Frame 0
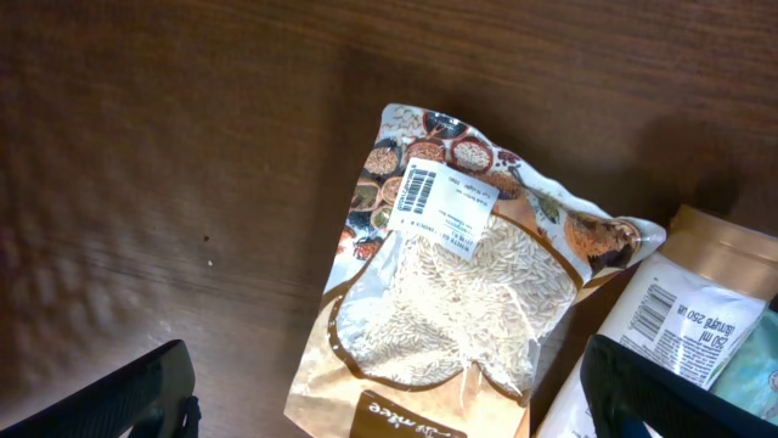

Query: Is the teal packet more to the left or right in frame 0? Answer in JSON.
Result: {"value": "right"}
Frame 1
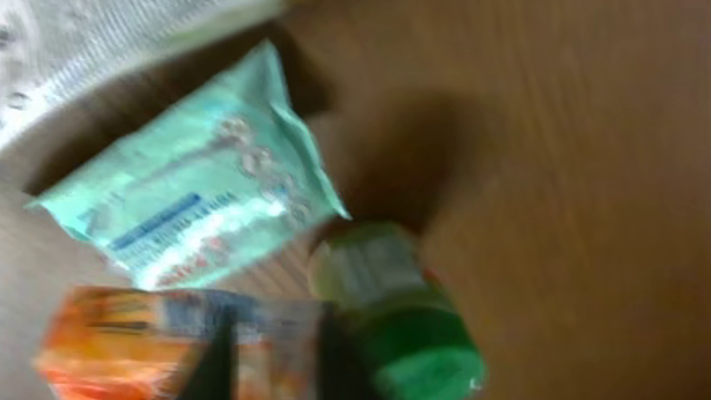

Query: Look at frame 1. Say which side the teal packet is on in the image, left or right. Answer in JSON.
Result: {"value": "left"}
